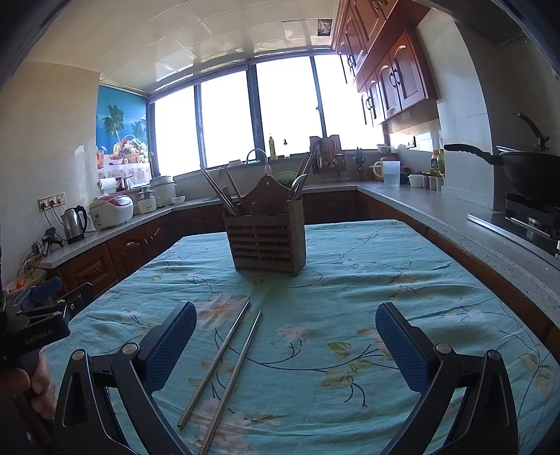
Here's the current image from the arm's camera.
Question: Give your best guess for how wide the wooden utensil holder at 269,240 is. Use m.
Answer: Approx. 0.148 m.

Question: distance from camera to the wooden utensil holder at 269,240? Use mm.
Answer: Approx. 373 mm.

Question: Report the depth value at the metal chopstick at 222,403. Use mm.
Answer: Approx. 145 mm.

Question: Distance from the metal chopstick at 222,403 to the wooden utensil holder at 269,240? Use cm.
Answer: Approx. 27.1 cm.

